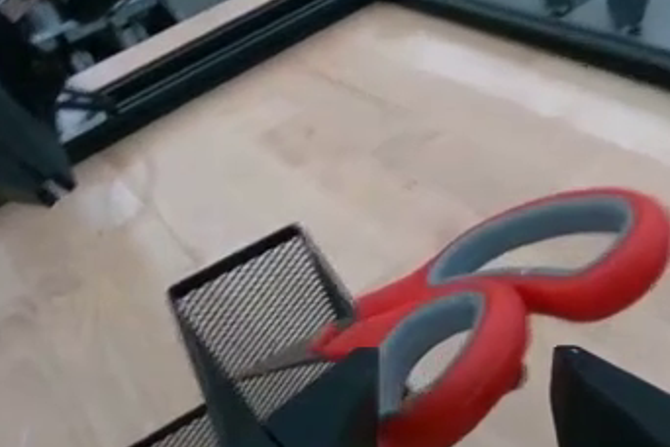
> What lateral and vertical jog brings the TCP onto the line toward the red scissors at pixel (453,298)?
left by 0.001 metres / up by 0.004 metres
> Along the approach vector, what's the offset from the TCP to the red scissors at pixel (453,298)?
0.021 metres
